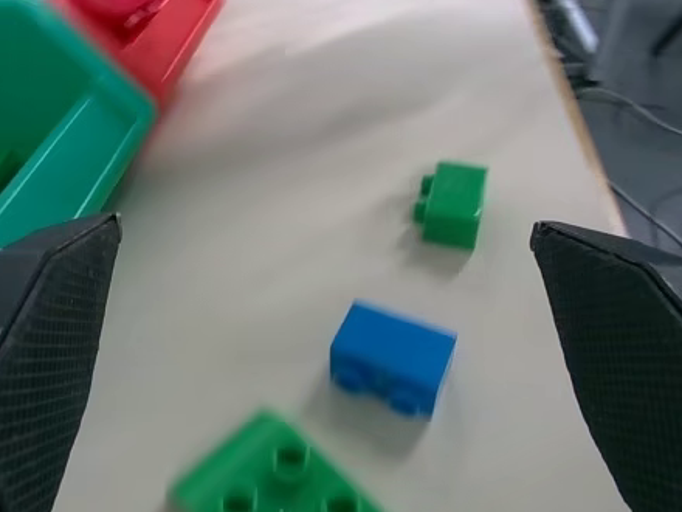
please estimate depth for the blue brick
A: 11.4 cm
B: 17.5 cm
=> B
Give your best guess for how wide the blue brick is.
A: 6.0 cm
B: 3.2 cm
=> B
